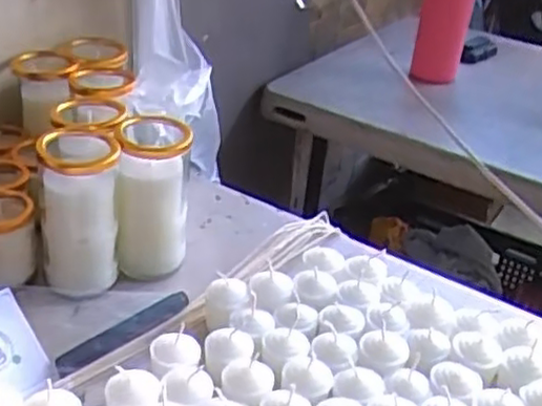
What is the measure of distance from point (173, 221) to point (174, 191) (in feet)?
0.113

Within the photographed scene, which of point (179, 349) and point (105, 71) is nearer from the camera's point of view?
point (179, 349)

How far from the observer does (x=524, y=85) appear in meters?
1.359

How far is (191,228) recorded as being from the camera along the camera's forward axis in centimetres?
81.5

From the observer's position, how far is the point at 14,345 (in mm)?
578

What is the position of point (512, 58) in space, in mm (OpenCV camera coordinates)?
(481, -289, 1475)

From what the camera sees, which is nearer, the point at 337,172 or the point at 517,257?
the point at 517,257

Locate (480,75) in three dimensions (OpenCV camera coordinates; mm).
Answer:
(397, -243, 1400)

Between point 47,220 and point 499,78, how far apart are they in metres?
1.003

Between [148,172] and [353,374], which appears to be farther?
[148,172]

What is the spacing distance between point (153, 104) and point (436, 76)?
70.9 cm

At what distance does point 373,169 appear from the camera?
193.5 centimetres

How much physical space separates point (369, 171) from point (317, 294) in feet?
4.279

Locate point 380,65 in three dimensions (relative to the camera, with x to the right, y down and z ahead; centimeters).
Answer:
(19.7, -24.7, 132.1)

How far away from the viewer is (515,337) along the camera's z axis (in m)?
0.625

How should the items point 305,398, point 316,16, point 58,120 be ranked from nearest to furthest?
point 305,398 → point 58,120 → point 316,16

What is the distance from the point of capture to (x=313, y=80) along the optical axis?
4.241 feet

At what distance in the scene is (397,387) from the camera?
57.1cm

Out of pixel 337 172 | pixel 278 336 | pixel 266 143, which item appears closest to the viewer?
pixel 278 336

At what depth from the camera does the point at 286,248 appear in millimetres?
751

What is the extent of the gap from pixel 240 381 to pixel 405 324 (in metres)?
0.161

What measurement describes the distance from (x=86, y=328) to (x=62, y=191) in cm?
12.1

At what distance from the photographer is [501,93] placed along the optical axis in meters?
1.328
